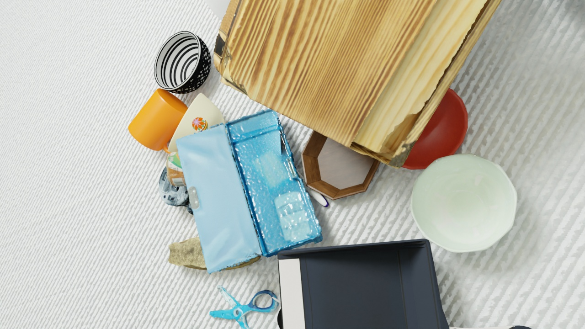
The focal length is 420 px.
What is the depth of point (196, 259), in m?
0.682
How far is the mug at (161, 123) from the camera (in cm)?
81.7
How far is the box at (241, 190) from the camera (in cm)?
63.5
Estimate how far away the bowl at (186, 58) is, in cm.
81.7
